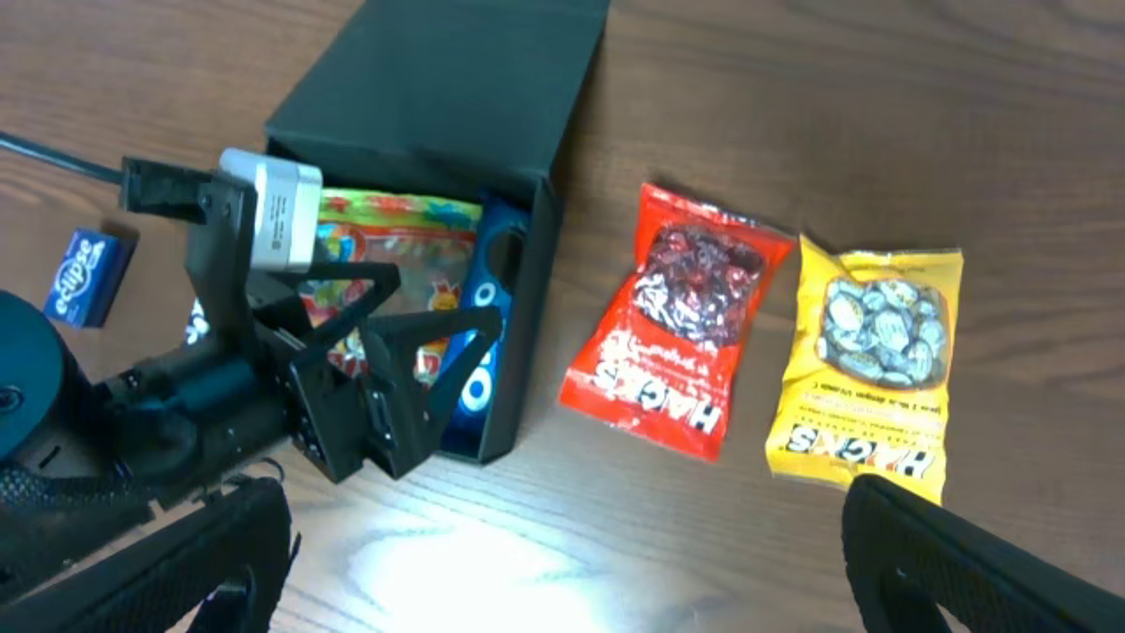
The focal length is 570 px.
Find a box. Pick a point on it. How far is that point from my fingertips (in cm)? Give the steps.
Where the fingertips would meet: pixel (556, 523), depth ≈ 9.5 cm
Box: pixel (92, 269), depth ≈ 45.5 cm
Forward = object depth − fingertip depth = 45.5 − 9.5 = 36.0 cm
Right of the fingertips ≈ -37.5 cm
Down from the fingertips ≈ -7.0 cm
Straight-line distance = √(forward² + right² + down²) = √(36.0² + (-37.5)² + (-7.0)²) = 52.5 cm
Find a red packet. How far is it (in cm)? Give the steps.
Position in the image: (651, 375)
Edge pixels: (635, 433), (716, 208)
Span in pixels = √((716 − 635)² + (433 − 208)²) = 239 px
Physical span ≈ 16.2 cm
Depth = focal length × physical span / span in pixels = 570 × 16.2 / 239 = 38.6 cm
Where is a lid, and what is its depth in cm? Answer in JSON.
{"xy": [447, 78], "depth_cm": 40.7}
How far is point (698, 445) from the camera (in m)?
0.379
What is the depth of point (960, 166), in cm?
39.5
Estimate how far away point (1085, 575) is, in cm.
35.3
